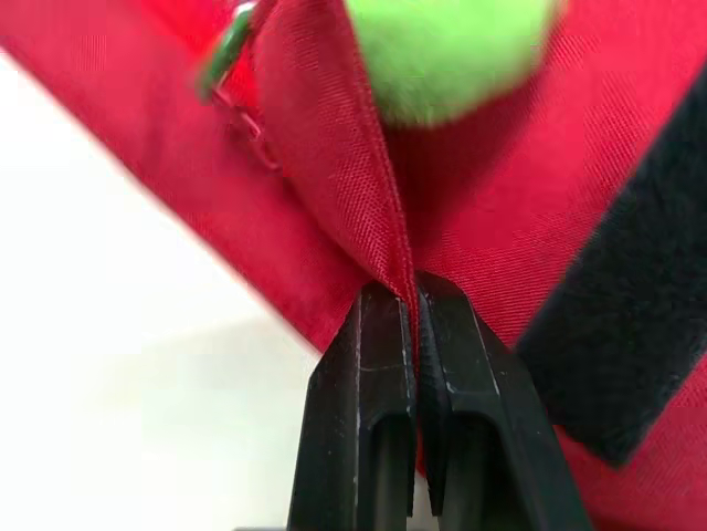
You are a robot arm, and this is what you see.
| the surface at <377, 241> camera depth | 3.1 inches |
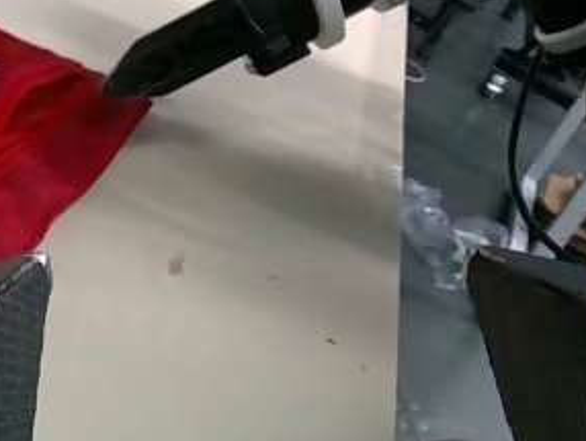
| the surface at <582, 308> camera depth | 3.2 inches |
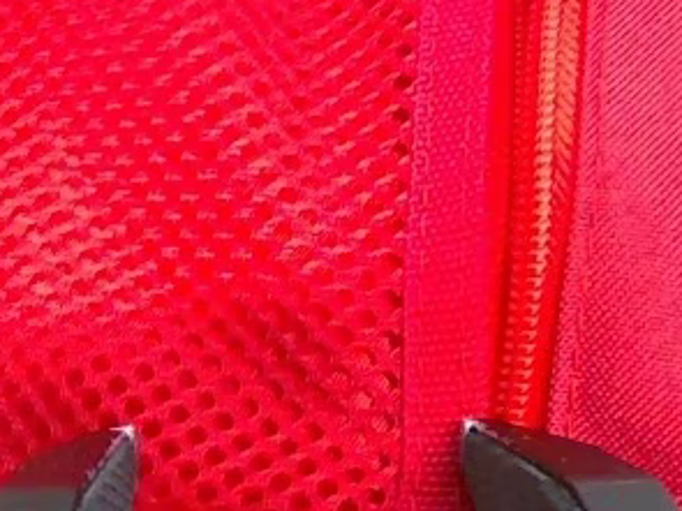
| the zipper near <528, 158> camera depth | 4.3 inches |
